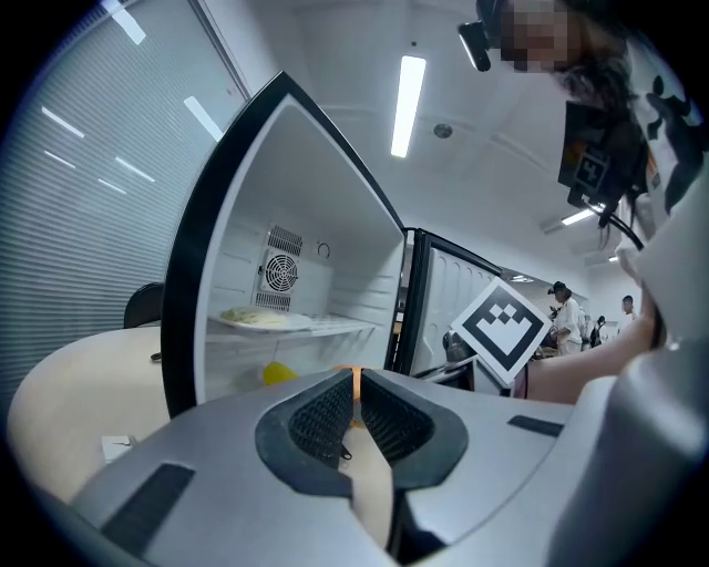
Operator: Given the point at (319, 174) and the point at (359, 213), return the one farther from the camera.
Robot: the point at (359, 213)
Operator: How far are the point at (319, 174) and the point at (412, 207) from each other?
Robot: 2.827 metres
Operator: Quick sanity check: the point at (232, 244) more than 0.12 metres out from the camera? Return a boolean.
Robot: true
Operator: camera to the point at (391, 161) distance pls
Robot: 2.486 metres
Operator: Check if the point at (324, 133) is closer to camera than the point at (236, 228). Return a boolean.
Robot: true
Operator: How far off is the point at (412, 207) from whoever took this picture?
Robot: 2.598 metres
Operator: Report the point-to-point distance between the point at (324, 133) and the point at (236, 228).
Robot: 0.225 metres
Operator: I need the actual distance from the point at (391, 161) to the point at (232, 244), not the on-screen one.
Robot: 3.154 metres
